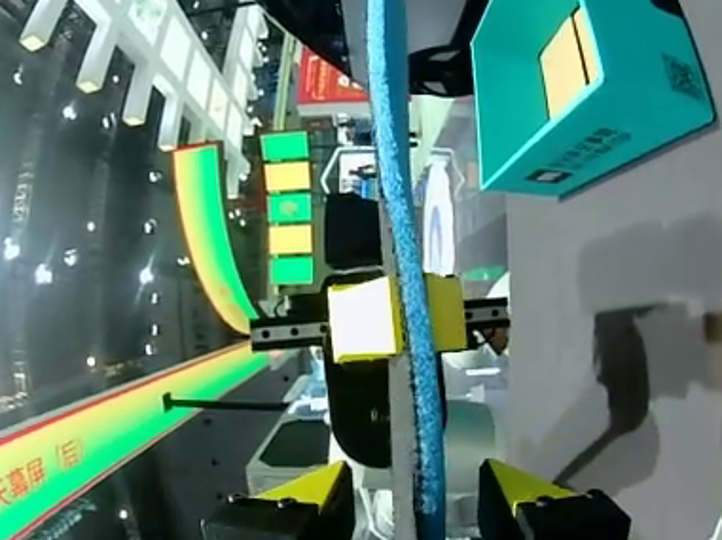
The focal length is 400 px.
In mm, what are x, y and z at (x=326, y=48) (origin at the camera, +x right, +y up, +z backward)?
(-325, 1793, -2899)

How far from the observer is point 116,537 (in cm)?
458.6

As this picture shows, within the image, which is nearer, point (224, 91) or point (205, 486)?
point (205, 486)

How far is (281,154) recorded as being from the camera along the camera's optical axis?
722.3 centimetres

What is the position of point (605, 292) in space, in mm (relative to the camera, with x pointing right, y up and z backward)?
(329, -24, -472)

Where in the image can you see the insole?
(402, 245)

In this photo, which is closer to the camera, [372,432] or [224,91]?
[372,432]

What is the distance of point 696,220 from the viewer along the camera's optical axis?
29.3 centimetres

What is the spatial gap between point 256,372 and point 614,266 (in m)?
8.137

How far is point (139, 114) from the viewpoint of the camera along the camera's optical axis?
574.9cm

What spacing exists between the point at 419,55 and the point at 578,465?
3203 mm

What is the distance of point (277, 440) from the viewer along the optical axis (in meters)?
5.971

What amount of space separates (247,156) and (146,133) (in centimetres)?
206.9

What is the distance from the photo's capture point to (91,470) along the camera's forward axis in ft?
15.057

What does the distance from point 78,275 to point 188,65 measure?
169.38 inches

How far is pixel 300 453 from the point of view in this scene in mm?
5354

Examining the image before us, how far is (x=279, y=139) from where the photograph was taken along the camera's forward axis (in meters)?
7.207
